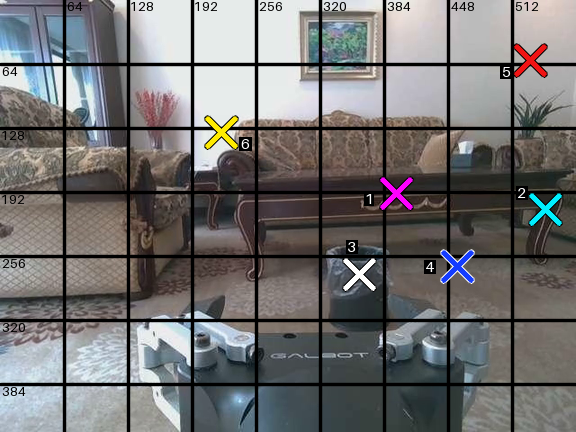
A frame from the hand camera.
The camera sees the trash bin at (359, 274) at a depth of 1.21m.
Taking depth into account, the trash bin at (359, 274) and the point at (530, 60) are 3.86m apart.
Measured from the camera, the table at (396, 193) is 1.75m away.
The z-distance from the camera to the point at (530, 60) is 3.69m.
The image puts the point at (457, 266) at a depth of 1.89m.
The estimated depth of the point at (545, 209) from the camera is 1.83m.
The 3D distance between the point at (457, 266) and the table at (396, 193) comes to 0.55m.
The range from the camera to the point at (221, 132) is 3.65m.
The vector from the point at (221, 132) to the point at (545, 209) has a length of 2.86m.
